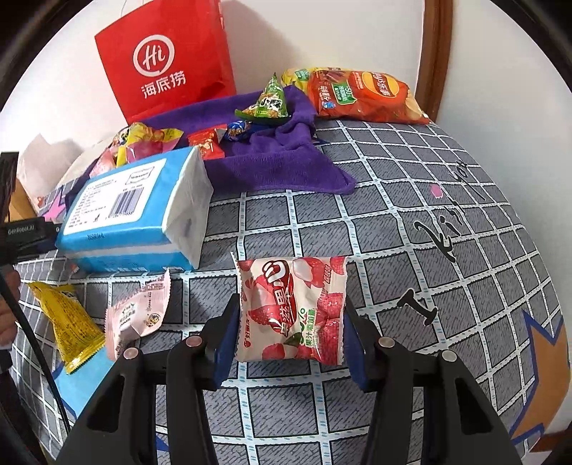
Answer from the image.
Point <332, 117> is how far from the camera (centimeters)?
approx. 27.2 cm
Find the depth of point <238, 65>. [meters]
approx. 0.351 m
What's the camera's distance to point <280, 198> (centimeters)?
approx. 19.4 cm
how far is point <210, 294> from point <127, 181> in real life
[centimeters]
approx. 11.5 cm
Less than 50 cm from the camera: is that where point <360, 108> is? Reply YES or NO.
YES
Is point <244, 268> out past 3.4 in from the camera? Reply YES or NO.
YES
